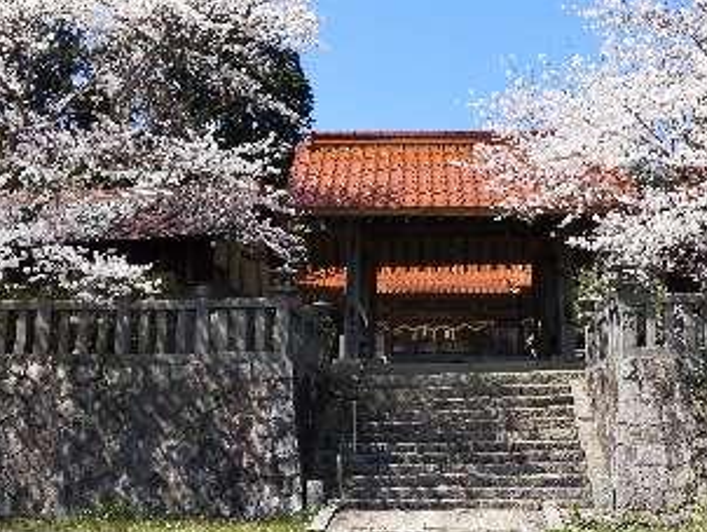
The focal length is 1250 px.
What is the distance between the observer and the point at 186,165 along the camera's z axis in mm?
21794

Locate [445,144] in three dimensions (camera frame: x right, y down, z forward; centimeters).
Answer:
(214, -281, 2862)

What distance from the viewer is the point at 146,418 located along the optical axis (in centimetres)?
1942

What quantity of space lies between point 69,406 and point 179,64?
7.22 m

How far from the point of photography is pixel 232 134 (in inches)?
1463

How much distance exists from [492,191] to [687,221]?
5402mm

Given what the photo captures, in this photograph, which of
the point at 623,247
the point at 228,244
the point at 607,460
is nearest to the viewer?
the point at 607,460

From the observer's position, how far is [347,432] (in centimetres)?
2058

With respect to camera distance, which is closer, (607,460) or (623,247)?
(607,460)

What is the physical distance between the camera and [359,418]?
20988 millimetres

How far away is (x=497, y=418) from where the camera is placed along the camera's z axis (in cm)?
2068

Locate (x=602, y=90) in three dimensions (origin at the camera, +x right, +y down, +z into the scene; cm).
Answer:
(463, -326, 2285)

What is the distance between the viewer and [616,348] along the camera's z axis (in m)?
18.8

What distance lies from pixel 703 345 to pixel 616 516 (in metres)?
3.14

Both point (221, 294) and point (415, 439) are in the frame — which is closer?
point (415, 439)

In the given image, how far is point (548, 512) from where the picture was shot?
17.6 meters

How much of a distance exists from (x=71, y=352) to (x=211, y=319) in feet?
7.47

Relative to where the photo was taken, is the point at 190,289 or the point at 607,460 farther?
the point at 190,289

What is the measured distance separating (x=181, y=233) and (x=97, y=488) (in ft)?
22.2

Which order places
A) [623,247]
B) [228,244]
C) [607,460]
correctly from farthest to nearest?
[228,244], [623,247], [607,460]

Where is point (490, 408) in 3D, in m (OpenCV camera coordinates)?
(2.30, 2.38, 20.93)

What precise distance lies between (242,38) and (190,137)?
2.91 m

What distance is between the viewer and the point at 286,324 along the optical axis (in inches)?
777
